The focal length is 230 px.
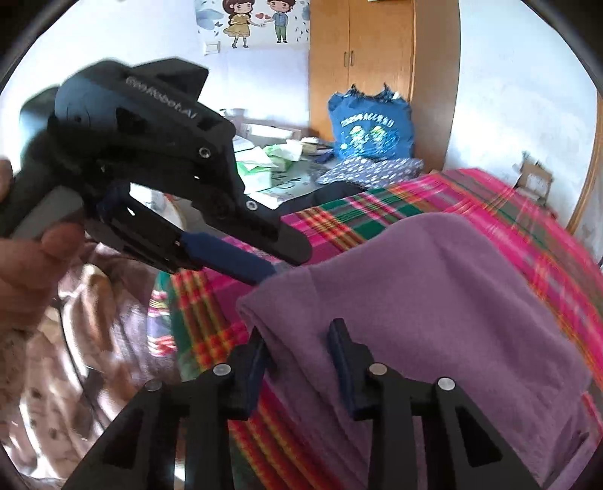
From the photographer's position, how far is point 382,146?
67.4 cm

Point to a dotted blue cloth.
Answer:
(377, 167)

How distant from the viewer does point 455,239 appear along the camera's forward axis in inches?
6.86

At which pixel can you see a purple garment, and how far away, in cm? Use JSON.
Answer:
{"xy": [433, 301], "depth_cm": 14.1}

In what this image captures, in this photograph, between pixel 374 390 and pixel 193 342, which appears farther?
pixel 193 342

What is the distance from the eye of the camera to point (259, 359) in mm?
93

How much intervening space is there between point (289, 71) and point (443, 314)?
5.615ft

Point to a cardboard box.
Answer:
[534,176]

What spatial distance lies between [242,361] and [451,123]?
1706 mm

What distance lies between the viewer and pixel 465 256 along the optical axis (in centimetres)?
16.3

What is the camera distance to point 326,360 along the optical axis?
10.3cm

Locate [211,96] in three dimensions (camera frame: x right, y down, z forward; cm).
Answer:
(-53.4, -103.6, 108.1)

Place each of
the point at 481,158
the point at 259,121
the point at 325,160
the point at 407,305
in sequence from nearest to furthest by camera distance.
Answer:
the point at 407,305, the point at 325,160, the point at 481,158, the point at 259,121

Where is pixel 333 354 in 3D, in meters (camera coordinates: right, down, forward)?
(0.016, 0.042, 0.101)

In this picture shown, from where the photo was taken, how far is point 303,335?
111mm

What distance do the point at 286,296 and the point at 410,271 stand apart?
0.093m

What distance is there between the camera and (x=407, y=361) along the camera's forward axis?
116mm

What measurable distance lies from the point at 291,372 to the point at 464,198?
0.383 m

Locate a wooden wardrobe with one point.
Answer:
(377,56)

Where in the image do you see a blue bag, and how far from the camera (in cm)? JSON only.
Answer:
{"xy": [371, 127], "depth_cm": 64.2}

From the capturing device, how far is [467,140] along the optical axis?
1030 millimetres

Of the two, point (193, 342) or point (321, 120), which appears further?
point (321, 120)
